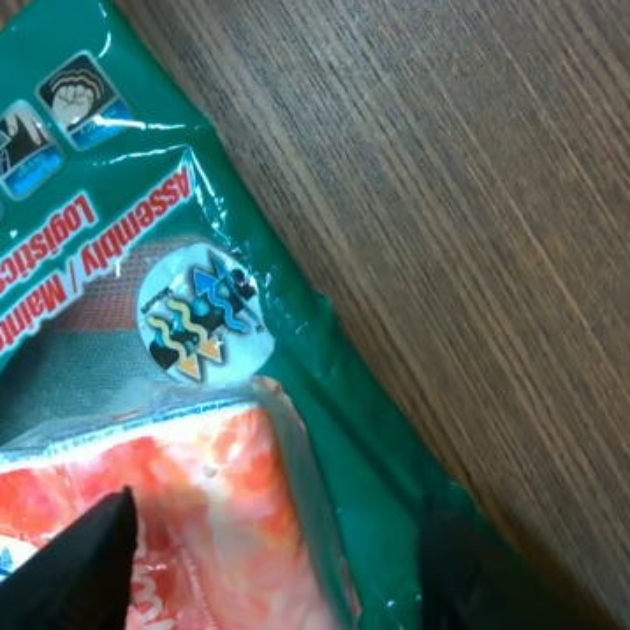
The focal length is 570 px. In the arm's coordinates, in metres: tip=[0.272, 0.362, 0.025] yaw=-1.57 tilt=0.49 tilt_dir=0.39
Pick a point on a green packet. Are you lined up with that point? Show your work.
Green packet: at (53, 215)
Where the gripper would land: (275, 520)
Offset right in the picture ~ -0.054 m
Offset up in the picture ~ 0.056 m
Picture right, in the arm's axes = (cos(yaw), sin(yaw)) = (cos(-1.57), sin(-1.57)) = (0.001, -1.000)
Picture up, in the arm's axes = (-sin(yaw), cos(yaw)) = (1.000, 0.001)
Move = offset right * picture right + offset up * picture up = -0.054 * (0.001, -1.000) + 0.056 * (1.000, 0.001) = (0.056, 0.054) m
Goal = tip + move = (0.272, 0.362) + (0.056, 0.054) = (0.328, 0.416) m
Length of the move = sqrt(0.056**2 + 0.054**2) = 0.078 m
Lined up (within 0.02 m)? 0.078 >= 0.02, so no
